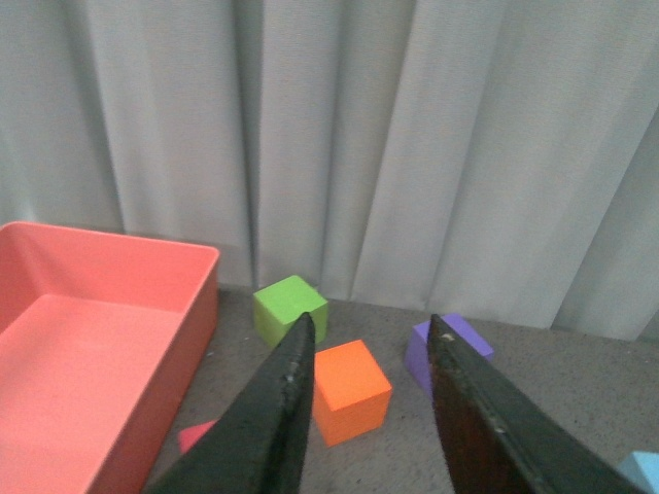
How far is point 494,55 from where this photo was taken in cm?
37.1

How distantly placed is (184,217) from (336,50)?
10.46 inches

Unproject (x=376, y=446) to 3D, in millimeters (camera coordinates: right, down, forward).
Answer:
(44, 180, 380)

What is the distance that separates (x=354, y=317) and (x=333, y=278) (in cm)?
6.0

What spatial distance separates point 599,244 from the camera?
1.567ft

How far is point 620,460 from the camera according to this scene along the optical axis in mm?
389

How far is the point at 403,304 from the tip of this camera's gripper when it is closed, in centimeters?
44.6

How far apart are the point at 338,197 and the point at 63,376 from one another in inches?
13.61

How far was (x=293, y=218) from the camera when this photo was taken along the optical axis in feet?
1.570

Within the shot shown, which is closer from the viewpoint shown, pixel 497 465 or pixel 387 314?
pixel 497 465

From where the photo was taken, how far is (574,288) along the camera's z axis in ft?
1.694

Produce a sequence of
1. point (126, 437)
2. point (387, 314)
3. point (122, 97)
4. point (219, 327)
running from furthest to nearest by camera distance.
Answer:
1. point (387, 314)
2. point (219, 327)
3. point (122, 97)
4. point (126, 437)

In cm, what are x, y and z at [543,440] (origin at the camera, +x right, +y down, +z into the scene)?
(3.3, 2.9, 6.2)

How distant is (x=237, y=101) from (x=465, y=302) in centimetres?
36.2

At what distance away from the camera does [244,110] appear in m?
0.445

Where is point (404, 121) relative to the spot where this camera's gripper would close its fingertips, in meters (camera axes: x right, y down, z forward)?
(0.062, -0.143, 0.288)

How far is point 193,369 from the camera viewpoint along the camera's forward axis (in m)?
0.416

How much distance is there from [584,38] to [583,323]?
355 mm

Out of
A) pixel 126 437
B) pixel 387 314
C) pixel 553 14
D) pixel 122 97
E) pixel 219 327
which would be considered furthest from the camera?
pixel 387 314

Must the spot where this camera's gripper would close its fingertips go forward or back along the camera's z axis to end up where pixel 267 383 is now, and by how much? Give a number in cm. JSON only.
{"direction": "back", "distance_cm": 2.8}

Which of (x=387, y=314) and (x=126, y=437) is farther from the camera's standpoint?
(x=387, y=314)

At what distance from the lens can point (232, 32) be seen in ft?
1.287

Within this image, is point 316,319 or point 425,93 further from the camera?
point 316,319

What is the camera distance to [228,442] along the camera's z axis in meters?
0.062

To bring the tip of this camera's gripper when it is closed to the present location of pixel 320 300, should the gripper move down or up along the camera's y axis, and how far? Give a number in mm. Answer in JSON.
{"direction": "down", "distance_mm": 33}

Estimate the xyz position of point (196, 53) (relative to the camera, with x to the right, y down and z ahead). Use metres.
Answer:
(-0.128, -0.193, 0.394)

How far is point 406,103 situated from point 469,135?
72 millimetres
